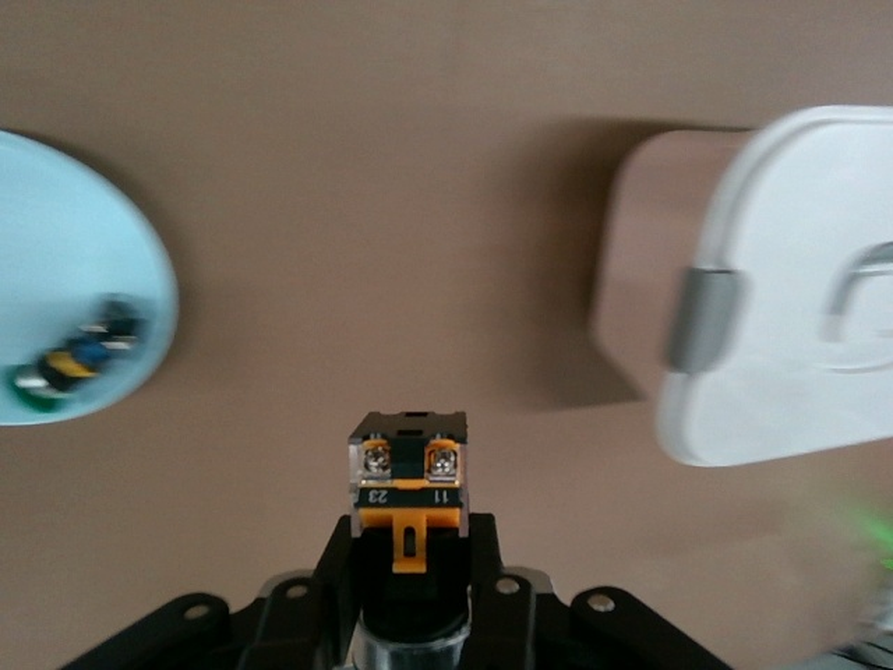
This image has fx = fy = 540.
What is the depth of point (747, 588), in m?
0.764
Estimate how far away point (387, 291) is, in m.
0.407
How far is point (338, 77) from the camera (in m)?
0.336
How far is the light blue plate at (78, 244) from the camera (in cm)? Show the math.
Physical span ≈ 15.7 cm
Edges: (88, 169), (88, 412)
Apparent span = 412 − 169 = 243 px
Distance from the camera = focal length × physical span / apparent span = 540 × 15.7 / 243 = 34.9 cm
